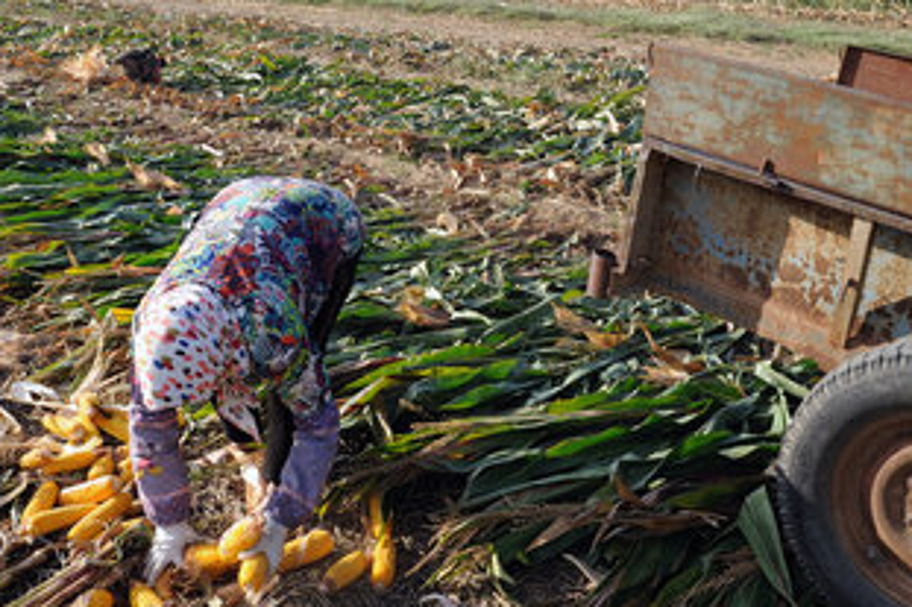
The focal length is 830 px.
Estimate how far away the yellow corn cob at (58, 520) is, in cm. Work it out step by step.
Edges: (21, 523), (95, 507)
Actual size ≈ 23.7 cm
Size in the image = √((95 - 21)² + (523 - 507)²) = 76 px
Distance = focal length · actual size / size in the image = 830 · 23.7 / 76 = 258.8 cm
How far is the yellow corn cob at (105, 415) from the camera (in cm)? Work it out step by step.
Edges: (76, 402), (129, 431)
Actual size ≈ 22.5 cm
Size in the image = √((129 - 76)² + (431 - 402)²) = 60 px
Distance = focal length · actual size / size in the image = 830 · 22.5 / 60 = 311.2 cm
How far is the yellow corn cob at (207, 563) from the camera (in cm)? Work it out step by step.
Edges: (183, 561), (237, 561)
Actual size ≈ 15.6 cm
Size in the image = 237 - 183 = 54 px
Distance = focal length · actual size / size in the image = 830 · 15.6 / 54 = 239.8 cm
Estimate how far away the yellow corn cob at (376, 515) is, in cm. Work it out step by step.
Edges: (371, 492), (380, 538)
Actual size ≈ 15.6 cm
Size in the image = √((380 - 371)² + (538 - 492)²) = 47 px
Distance = focal length · actual size / size in the image = 830 · 15.6 / 47 = 275.5 cm
